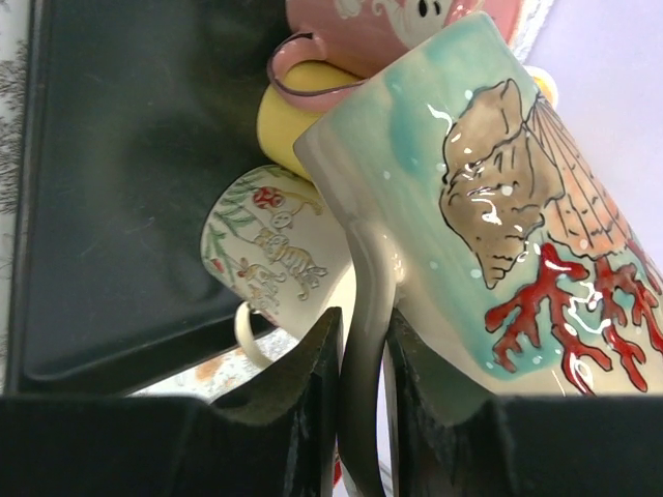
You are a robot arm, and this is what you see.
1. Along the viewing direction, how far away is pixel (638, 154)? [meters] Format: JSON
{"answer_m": 0.585}
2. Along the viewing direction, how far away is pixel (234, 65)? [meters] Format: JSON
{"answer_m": 0.273}
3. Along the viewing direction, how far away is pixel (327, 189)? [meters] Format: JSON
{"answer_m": 0.132}
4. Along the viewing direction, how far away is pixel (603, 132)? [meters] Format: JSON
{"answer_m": 0.607}
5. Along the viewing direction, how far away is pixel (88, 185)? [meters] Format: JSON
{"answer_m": 0.243}
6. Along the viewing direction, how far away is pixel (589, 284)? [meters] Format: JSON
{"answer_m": 0.118}
